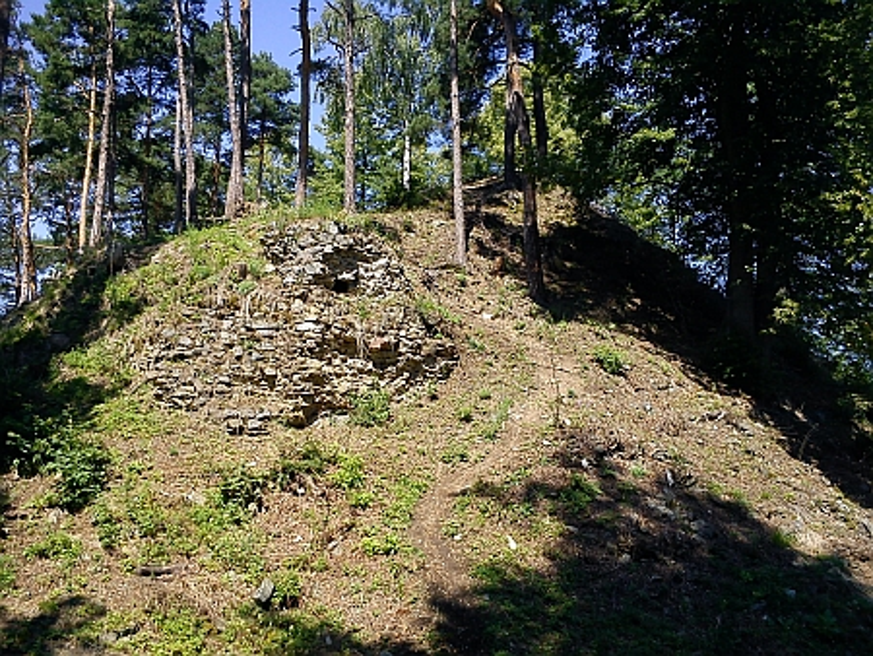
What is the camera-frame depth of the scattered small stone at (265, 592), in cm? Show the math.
Edges: (272, 580), (257, 605)
Real size across the line of sight ≈ 32.9 cm
Size in the image = √((272 - 257)² + (605 - 580)²) = 29 px
Focal length ≈ 600 px
Distance from the camera = focal length × real size / size in the image = 600 × 32.9 / 29 = 680.7 cm
